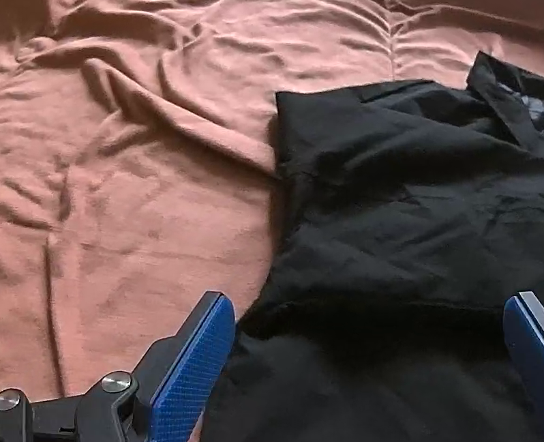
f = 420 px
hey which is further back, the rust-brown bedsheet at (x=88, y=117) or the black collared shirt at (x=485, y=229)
The rust-brown bedsheet.
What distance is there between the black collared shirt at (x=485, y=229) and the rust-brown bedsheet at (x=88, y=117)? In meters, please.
Around 0.321 m.
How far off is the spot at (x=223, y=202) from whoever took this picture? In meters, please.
Around 0.286 m.
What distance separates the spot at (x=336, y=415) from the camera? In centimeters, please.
Around 19.0 cm.
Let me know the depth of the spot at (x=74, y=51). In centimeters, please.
Around 37.4 cm.
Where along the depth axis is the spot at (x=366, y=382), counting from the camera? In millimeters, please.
Around 201 mm.
